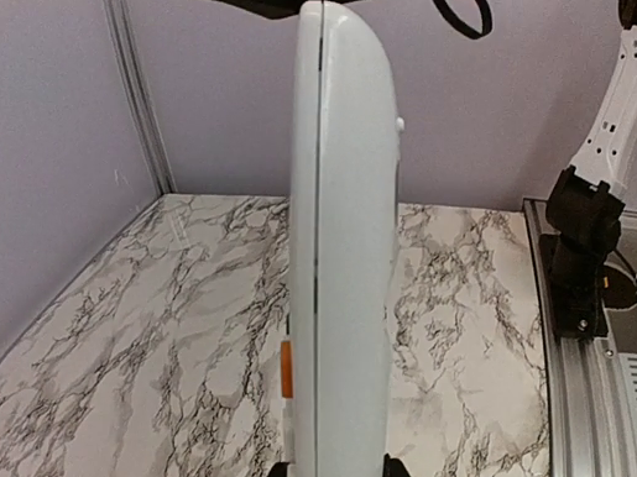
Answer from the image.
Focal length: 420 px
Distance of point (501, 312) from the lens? roughly 45.8 cm
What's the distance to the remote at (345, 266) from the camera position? roughly 6.5 cm
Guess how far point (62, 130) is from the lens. roughly 62.0 cm
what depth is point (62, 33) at roughly 58.1 cm
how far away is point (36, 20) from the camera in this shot roughly 52.4 cm
